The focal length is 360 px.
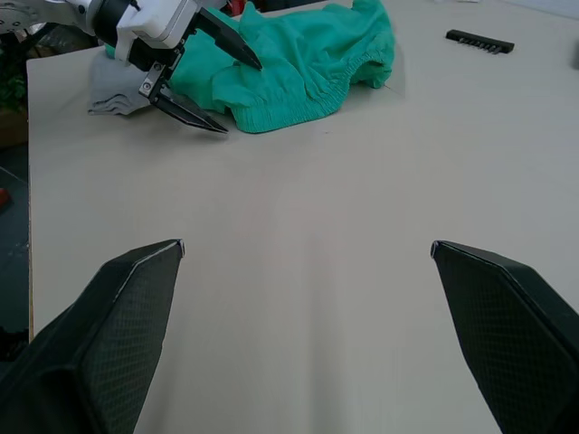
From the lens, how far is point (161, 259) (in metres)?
0.086

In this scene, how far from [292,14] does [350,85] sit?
0.330ft

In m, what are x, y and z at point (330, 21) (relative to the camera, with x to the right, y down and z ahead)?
(0.044, -0.209, 0.381)

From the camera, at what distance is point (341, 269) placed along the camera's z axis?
22.5cm

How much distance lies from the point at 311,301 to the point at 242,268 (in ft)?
0.176

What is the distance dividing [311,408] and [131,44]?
0.293m

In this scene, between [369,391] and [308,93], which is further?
[308,93]

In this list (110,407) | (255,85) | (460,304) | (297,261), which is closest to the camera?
(110,407)

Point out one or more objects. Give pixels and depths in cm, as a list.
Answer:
- grey sock (113,86): 42.2 cm

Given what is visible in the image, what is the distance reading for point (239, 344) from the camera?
0.201 metres

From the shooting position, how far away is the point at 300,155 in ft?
1.060

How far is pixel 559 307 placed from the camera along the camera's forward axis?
6.3cm

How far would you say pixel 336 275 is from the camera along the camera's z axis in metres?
0.223

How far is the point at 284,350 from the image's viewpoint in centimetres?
19.6

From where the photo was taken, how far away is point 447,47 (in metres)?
0.461

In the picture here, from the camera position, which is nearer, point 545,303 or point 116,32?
point 545,303

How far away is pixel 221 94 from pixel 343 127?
122mm

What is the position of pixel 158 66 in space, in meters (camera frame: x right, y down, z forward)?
(-0.115, -0.130, 0.308)
